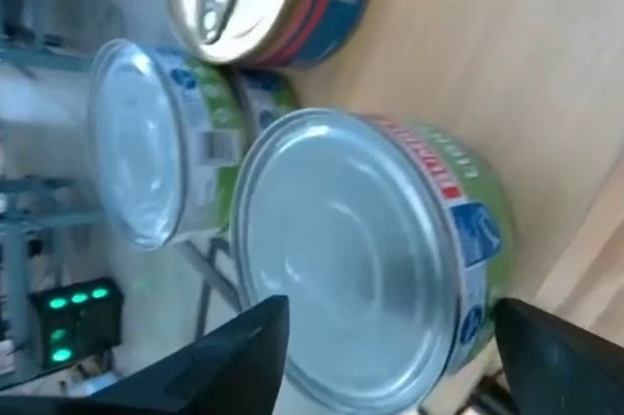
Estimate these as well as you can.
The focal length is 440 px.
In the gripper's forward direction, the gap from the tips to the tin seen at (371, 225) measures 2.1 centimetres.
The sideways correction needed to align the end effector with the tin seen at (371, 225) is 0.5 centimetres left.
To line up on the tin seen at (371, 225), the camera view shows the gripper should go up.
